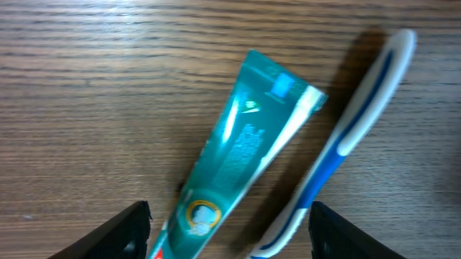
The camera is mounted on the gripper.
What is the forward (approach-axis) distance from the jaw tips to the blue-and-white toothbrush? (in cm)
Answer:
0.9 cm
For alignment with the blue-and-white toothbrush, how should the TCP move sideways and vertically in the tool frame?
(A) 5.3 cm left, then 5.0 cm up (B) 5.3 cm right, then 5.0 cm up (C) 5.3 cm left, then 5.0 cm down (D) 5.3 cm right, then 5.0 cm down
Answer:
(B)
